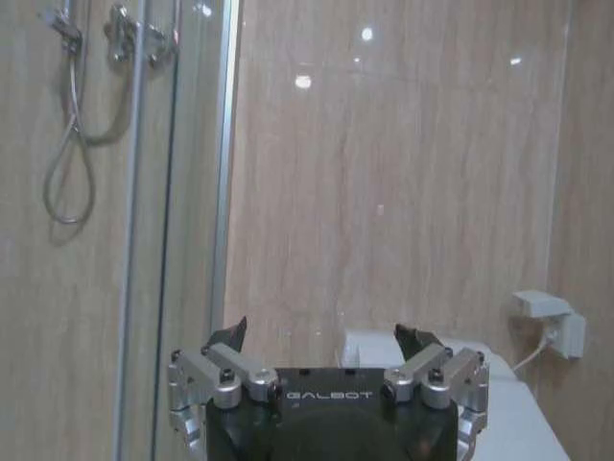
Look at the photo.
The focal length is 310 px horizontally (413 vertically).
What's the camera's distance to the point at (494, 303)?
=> around 99.7 centimeters
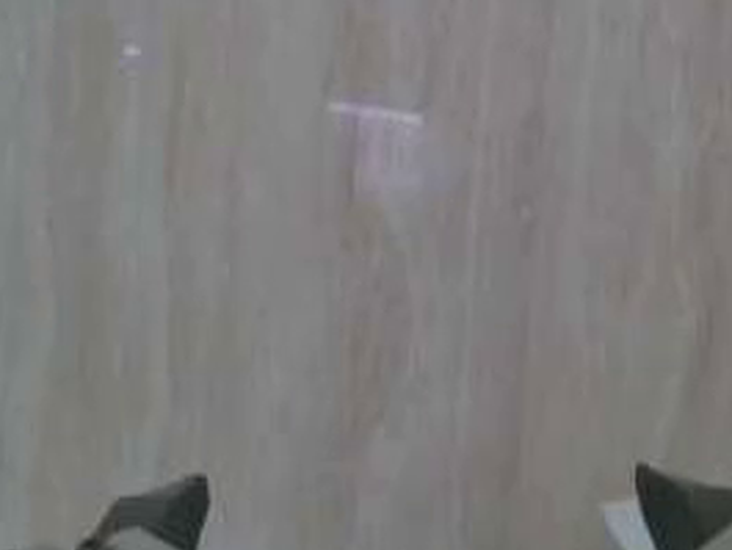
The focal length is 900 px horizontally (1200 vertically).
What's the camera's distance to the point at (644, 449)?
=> around 50.5 centimeters
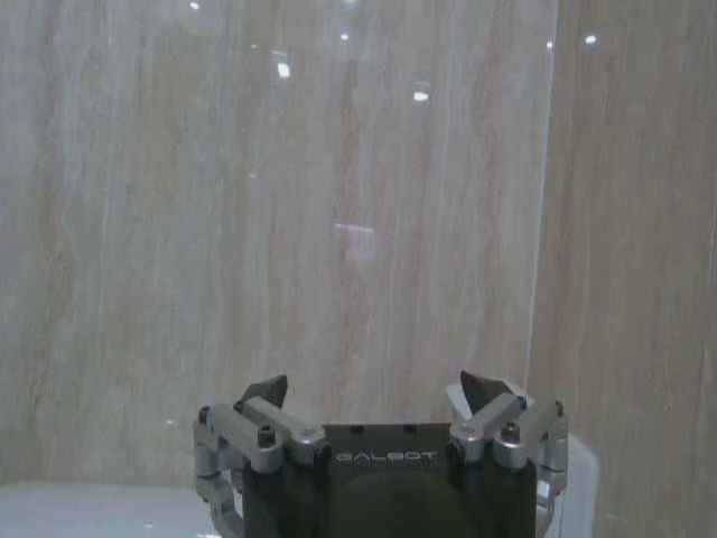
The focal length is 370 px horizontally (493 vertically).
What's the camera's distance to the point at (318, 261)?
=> around 50.1 centimeters
